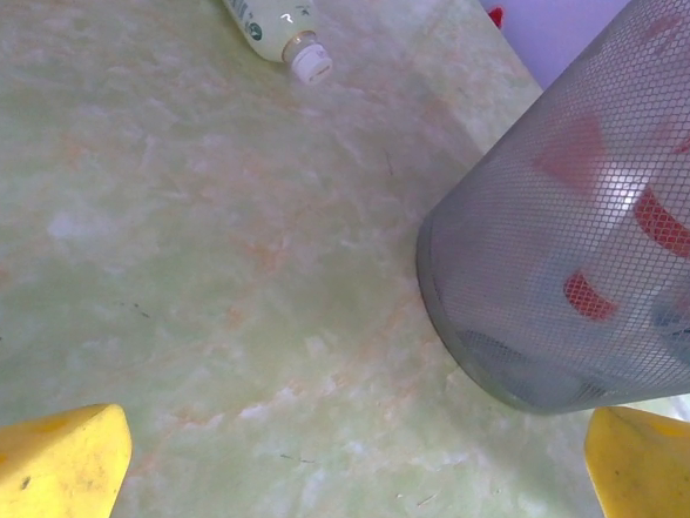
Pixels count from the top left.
How far in front of the tool tip does the bottle at 271,8 sit along the approach axis, ignoring sideways offset in inches? Use a full sentence. Answer: To be level with the bottle at 271,8, the gripper must still advance 13.2 inches.
How far in front of the tool tip does the cap at 312,62 sit along the approach axis, ignoring sideways offset in inches? Use a full sentence. Answer: To be level with the cap at 312,62, the gripper must still advance 13.0 inches.
Would you say the cap at 312,62 is left or right of the gripper? Use a full sentence. Answer: The cap at 312,62 is positioned to the gripper's left.
Estimate the left/right move needed to align the gripper with the bottle at 271,8. I need it in inches. Use a full sentence. Answer: The left/right gap between the gripper fingers and the bottle at 271,8 measures 2.7 inches to the left.
